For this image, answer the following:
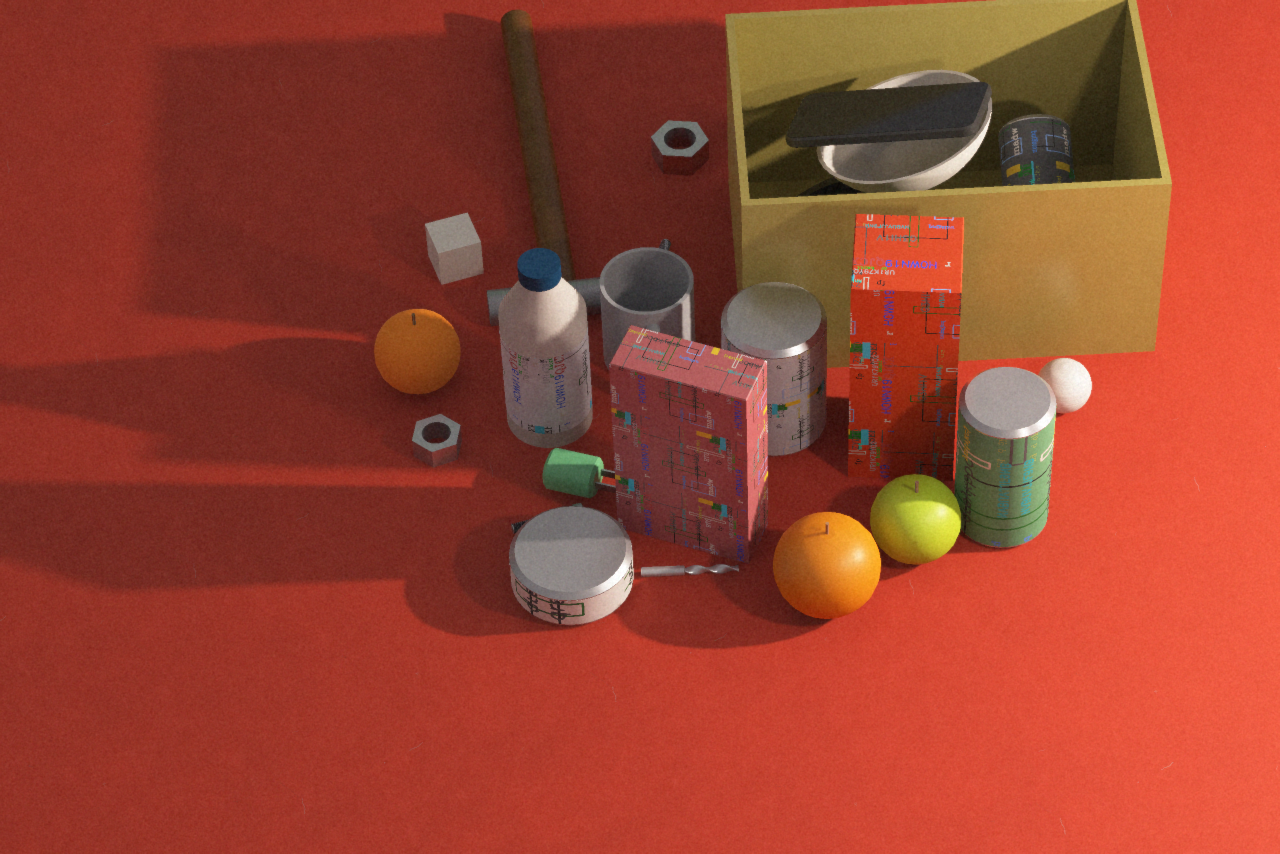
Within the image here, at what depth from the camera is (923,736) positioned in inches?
98.68

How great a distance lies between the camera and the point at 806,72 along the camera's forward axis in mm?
2780

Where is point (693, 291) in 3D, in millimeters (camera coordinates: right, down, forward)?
(38, -97, 2695)

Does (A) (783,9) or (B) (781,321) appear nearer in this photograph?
(B) (781,321)

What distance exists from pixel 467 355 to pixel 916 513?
0.384m

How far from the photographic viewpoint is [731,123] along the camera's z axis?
8.956 ft

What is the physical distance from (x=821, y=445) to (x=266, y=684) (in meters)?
0.437

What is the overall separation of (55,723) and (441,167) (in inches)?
23.04

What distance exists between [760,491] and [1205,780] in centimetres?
36.4

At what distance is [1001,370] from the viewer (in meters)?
2.561

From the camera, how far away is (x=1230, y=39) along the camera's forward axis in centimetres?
295.8

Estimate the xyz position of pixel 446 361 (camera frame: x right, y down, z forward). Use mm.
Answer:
(-139, -47, 2698)

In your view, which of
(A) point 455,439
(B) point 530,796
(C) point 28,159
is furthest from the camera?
(C) point 28,159

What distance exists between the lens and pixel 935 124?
8.740 ft

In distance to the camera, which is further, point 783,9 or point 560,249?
point 783,9

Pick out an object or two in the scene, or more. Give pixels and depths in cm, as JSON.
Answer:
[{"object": "mug", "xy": [646, 296], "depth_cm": 274.9}, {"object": "box", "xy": [904, 345], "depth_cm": 255.7}]

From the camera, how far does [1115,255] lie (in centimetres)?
266.0

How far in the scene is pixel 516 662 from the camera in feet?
8.398
